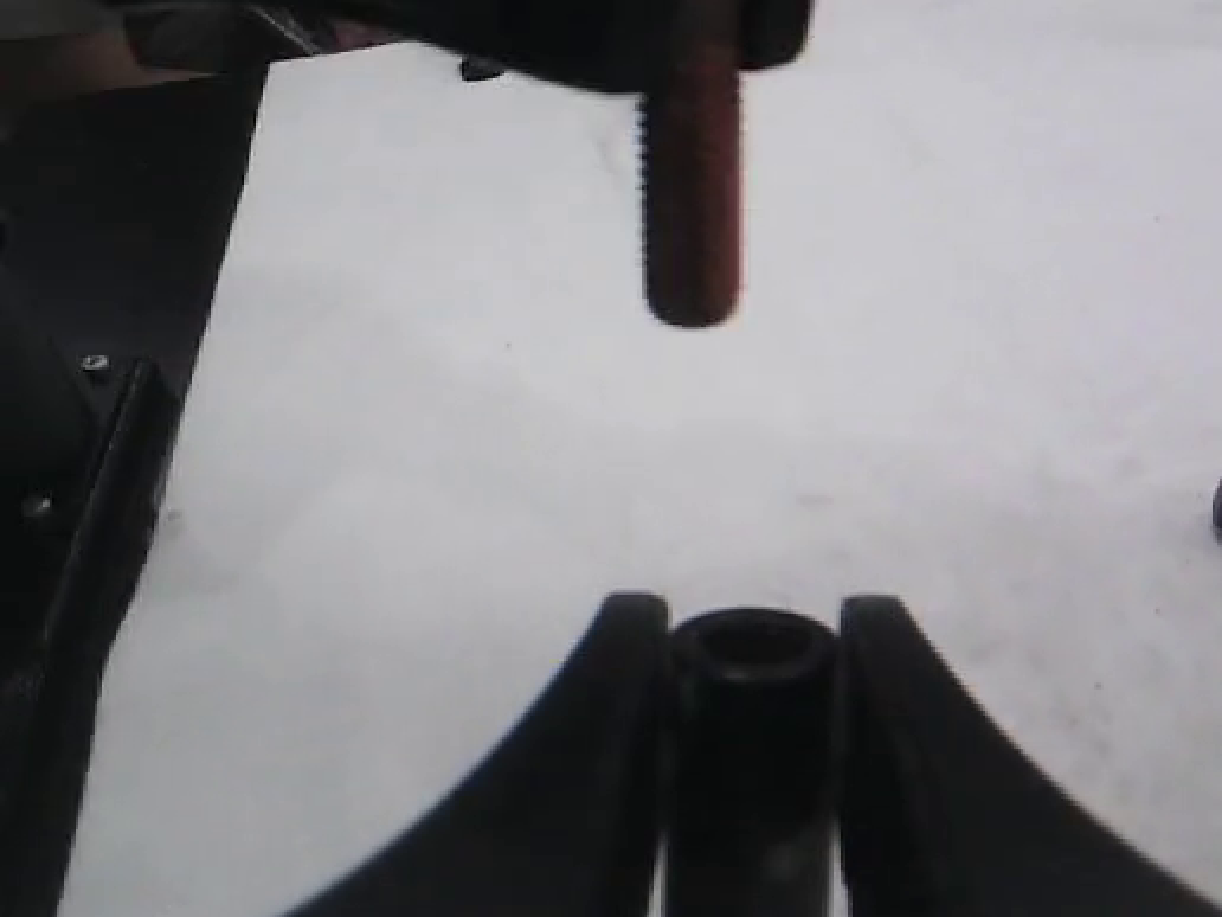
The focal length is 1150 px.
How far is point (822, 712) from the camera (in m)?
0.105
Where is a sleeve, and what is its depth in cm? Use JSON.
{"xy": [749, 778], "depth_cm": 10.3}
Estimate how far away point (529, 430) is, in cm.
39.7
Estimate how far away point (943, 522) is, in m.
0.353
